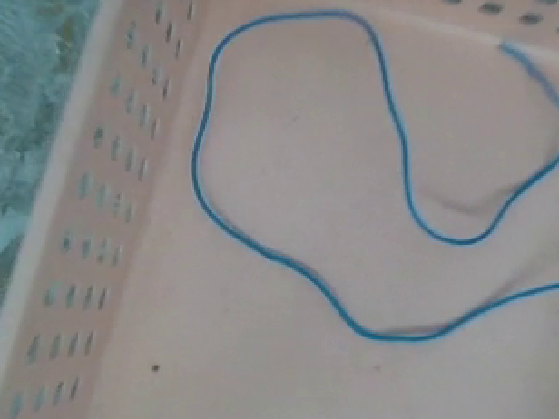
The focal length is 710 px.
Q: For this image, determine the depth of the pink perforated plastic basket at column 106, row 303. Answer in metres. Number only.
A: 0.241
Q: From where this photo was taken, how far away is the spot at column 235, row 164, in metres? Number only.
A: 0.264
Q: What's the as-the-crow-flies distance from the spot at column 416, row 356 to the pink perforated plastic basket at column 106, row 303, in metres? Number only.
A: 0.110
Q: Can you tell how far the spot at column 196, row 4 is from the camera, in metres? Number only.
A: 0.254
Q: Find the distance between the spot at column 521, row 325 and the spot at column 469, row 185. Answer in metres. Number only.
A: 0.054
